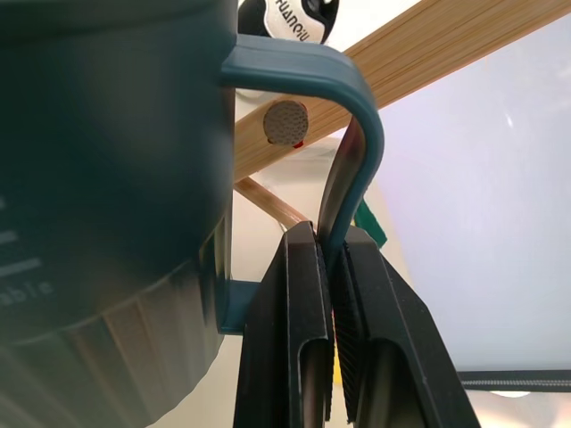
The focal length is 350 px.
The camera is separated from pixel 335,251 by 3 inches.
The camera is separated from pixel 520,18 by 4 inches.
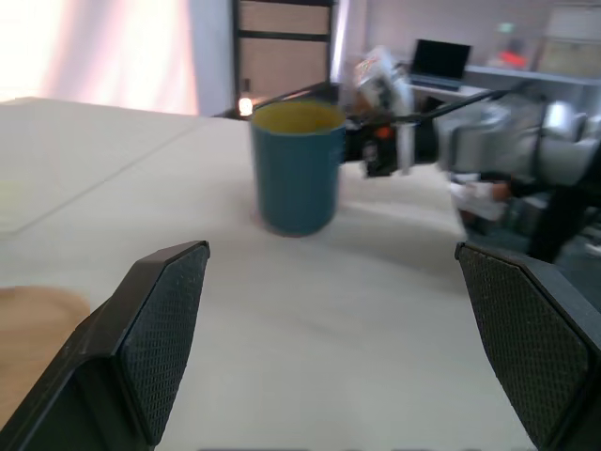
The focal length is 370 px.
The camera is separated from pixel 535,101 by 12 inches.
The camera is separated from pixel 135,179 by 17 inches.
